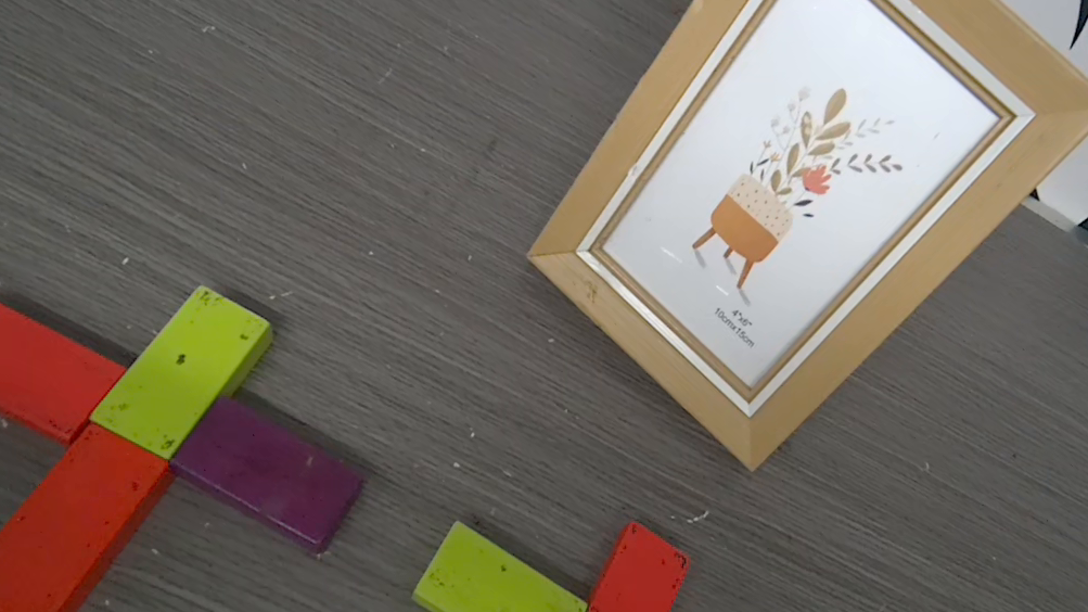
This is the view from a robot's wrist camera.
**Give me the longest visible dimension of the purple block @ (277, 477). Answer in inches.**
~2.4 inches

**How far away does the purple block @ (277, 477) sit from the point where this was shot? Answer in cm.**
~26.2 centimeters

